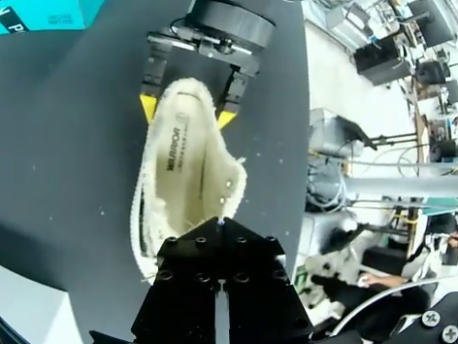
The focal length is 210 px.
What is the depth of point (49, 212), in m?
0.19
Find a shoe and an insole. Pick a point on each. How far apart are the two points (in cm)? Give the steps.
Shoe: at (191, 182), depth ≈ 24.5 cm
Insole: at (180, 153), depth ≈ 24.4 cm
Offset across the image ≈ 3.7 cm
Depth offset = 24.5 - 24.4 = 0.1 cm
Straight-line distance = √(offset across the image² + depth offset²) = √(3.7² + 0.1²) = 3.7 cm
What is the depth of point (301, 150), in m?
0.35
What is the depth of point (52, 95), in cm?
20.3
